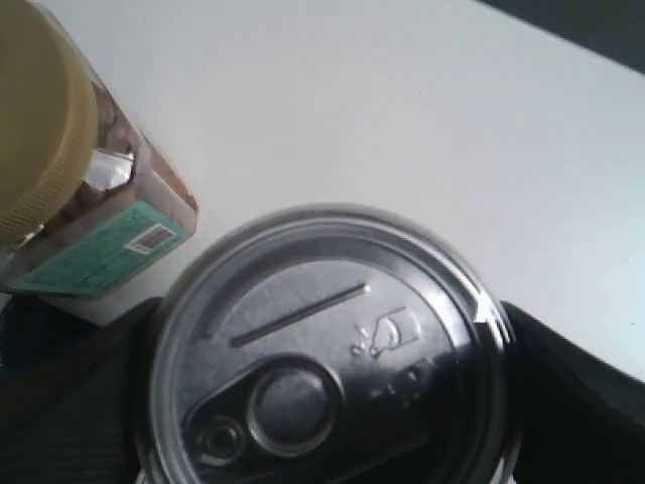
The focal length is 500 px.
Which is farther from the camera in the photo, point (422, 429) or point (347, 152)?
point (347, 152)

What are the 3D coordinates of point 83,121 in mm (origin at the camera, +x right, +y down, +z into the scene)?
(-80, -34, 169)

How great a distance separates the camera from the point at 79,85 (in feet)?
0.553

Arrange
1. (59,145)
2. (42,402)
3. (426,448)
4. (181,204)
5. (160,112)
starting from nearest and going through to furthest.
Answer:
(42,402) < (426,448) < (59,145) < (181,204) < (160,112)

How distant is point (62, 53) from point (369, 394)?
0.149 metres

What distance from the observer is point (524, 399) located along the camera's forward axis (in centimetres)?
9.9

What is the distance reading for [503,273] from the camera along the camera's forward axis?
0.322m

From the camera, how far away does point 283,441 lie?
0.304ft

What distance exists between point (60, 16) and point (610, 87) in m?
0.374

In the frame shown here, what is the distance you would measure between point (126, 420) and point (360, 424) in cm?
4.5

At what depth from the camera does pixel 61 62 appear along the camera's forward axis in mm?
166

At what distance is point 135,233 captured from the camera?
239mm

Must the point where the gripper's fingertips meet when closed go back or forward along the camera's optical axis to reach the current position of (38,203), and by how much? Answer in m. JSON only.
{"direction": "forward", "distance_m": 0.045}

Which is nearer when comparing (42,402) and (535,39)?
(42,402)

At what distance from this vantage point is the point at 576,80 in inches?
13.59

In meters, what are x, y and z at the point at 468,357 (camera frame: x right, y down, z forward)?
(0.029, 0.026, 0.097)

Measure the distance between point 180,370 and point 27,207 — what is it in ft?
0.337

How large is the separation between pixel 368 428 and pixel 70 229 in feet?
0.486

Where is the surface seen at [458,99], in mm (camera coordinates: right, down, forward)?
(92, -83, 337)

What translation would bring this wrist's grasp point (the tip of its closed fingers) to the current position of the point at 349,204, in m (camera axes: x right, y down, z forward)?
(0.017, -0.046, 0.201)

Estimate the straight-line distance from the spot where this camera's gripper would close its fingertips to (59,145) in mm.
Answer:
112

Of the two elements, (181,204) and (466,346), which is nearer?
(466,346)

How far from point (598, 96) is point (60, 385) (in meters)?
0.371

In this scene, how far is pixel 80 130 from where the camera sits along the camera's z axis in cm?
16.8

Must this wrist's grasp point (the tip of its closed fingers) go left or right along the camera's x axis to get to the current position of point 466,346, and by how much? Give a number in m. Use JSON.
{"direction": "right", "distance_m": 0.027}

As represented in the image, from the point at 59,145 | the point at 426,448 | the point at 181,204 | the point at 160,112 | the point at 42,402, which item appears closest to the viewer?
the point at 42,402

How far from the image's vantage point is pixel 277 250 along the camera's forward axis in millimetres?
102
